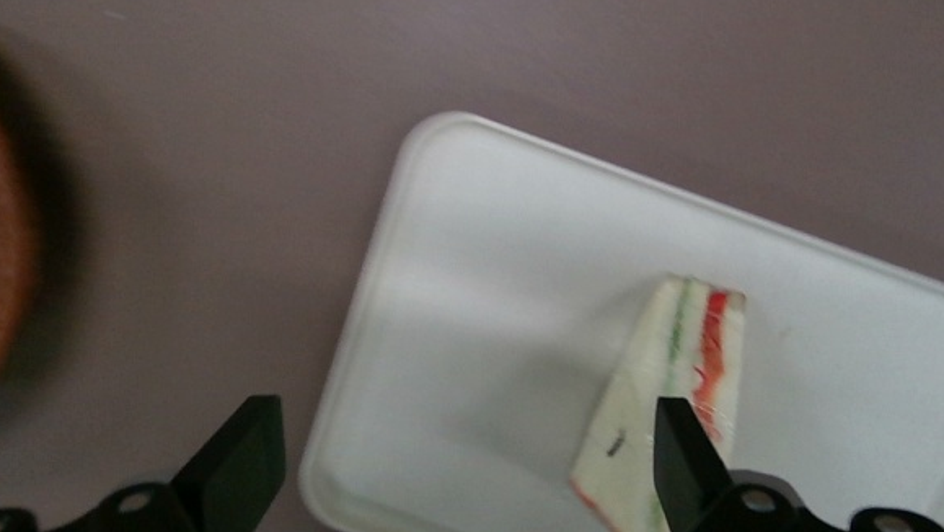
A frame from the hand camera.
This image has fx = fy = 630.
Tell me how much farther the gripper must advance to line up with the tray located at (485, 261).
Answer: 7.8 in
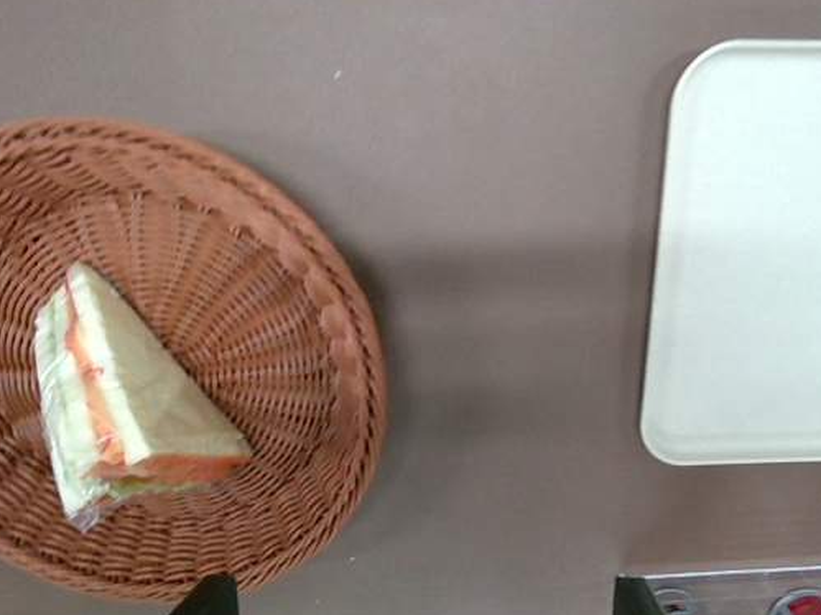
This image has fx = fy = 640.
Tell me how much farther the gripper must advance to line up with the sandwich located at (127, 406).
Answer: 6.3 in
